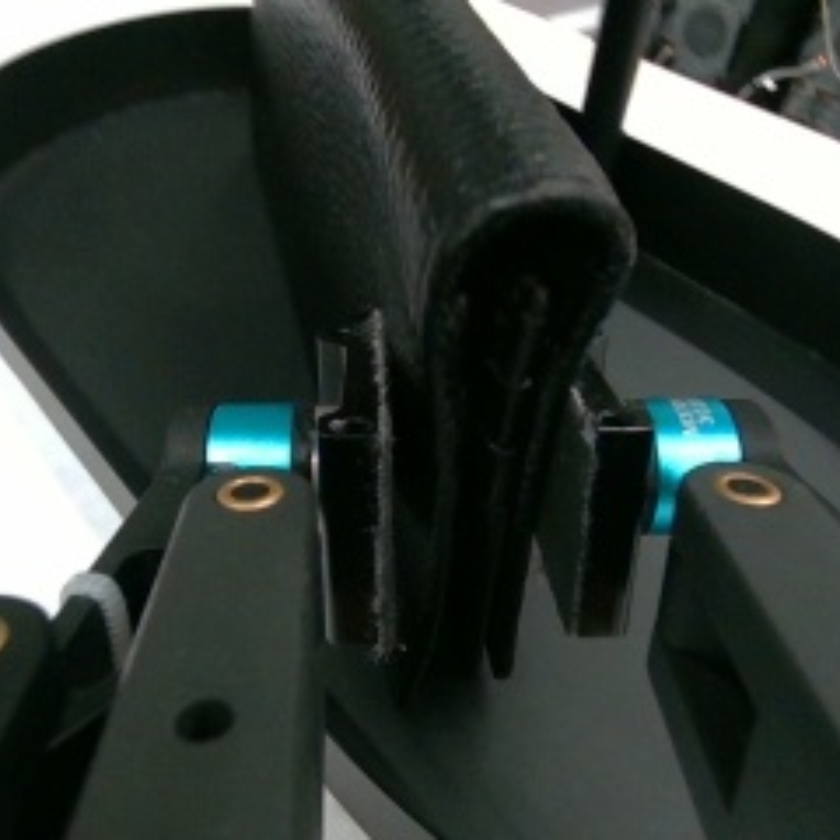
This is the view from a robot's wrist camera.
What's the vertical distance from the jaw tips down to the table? about 4.5 cm
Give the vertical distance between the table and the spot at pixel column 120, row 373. about 0.0 cm
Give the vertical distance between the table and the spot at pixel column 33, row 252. about 0.0 cm
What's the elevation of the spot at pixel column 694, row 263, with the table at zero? about 2.0 cm
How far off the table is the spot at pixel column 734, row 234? about 3.2 cm
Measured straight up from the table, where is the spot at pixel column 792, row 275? about 3.0 cm
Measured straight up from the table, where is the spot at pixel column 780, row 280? about 2.7 cm
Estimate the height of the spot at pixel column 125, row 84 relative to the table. about 1.7 cm
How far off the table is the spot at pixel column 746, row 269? about 2.6 cm
